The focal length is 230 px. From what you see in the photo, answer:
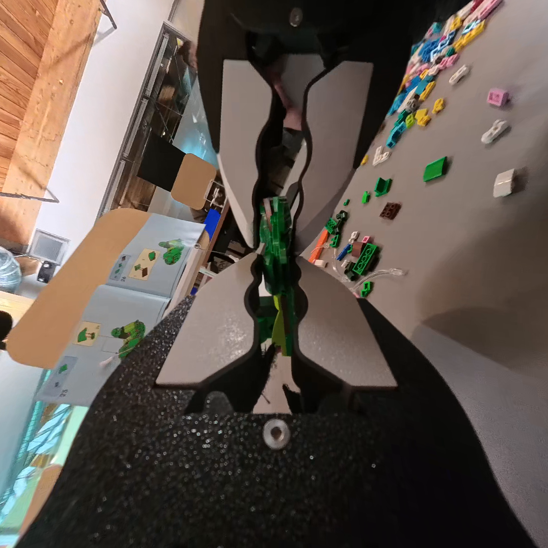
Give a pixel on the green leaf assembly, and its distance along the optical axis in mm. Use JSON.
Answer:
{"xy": [275, 237], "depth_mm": 118}

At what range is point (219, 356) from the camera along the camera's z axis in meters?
0.070

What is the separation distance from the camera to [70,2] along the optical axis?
2773 millimetres

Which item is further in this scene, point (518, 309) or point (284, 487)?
point (518, 309)

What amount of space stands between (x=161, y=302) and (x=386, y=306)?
370 mm

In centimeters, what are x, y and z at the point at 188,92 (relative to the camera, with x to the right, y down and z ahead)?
(-127.5, -271.4, 343.0)

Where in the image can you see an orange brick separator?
(317, 246)

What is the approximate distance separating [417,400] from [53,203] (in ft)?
14.956

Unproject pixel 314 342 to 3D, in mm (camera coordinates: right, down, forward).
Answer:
(13, 22, 75)

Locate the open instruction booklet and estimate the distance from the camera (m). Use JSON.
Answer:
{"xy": [148, 267], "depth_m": 0.445}

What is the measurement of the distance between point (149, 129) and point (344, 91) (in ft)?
14.322

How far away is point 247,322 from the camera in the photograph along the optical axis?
0.082m

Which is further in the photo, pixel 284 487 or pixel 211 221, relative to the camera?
pixel 211 221

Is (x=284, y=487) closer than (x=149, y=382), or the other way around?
(x=284, y=487)

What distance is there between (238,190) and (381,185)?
19.3 cm

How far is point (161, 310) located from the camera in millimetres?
405

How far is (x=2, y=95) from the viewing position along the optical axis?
8.389 ft

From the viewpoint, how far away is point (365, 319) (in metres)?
0.084

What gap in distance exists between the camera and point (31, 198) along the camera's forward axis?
8.930 feet

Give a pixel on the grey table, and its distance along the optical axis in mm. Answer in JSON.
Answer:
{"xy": [462, 296], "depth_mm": 144}

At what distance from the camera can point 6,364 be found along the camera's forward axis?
133.95 inches
